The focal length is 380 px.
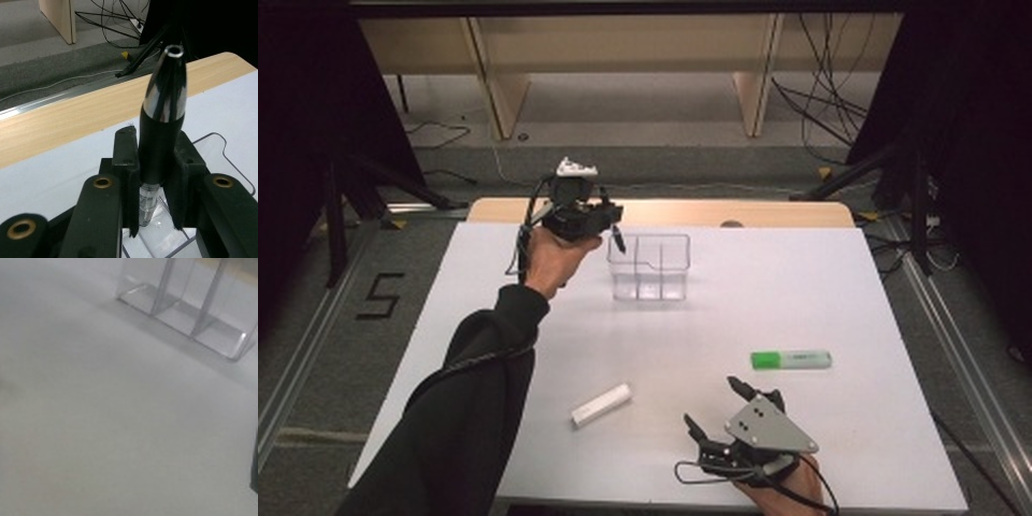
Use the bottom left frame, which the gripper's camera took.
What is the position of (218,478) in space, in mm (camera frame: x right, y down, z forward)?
(52, 53, 227)

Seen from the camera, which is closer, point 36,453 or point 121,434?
point 36,453

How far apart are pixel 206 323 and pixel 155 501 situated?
0.172m

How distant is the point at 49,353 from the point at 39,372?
0.082 ft

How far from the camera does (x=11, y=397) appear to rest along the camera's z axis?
23.3 cm

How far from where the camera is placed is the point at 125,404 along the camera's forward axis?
10.05 inches

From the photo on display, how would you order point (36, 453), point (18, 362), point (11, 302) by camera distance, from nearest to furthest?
point (36, 453) < point (18, 362) < point (11, 302)

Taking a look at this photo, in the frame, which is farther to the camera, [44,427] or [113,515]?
[44,427]

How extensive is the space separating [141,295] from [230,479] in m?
0.187

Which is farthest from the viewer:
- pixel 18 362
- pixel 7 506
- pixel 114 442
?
pixel 18 362

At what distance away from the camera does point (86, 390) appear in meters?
0.256

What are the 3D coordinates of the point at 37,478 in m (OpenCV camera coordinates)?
(-0.048, 0.048, 0.195)

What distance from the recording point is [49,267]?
382mm

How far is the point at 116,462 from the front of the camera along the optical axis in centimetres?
21.7

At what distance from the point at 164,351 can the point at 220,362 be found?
48 mm

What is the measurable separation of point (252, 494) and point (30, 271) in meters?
0.279

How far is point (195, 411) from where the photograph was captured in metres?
0.267

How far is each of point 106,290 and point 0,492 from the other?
24.4 centimetres

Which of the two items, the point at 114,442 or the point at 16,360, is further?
the point at 16,360

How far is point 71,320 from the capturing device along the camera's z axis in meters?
0.318

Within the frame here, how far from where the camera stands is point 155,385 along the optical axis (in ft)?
0.915

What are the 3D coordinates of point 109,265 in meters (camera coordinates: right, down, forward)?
(-0.022, -0.132, 0.418)

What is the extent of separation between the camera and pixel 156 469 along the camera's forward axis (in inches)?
8.66
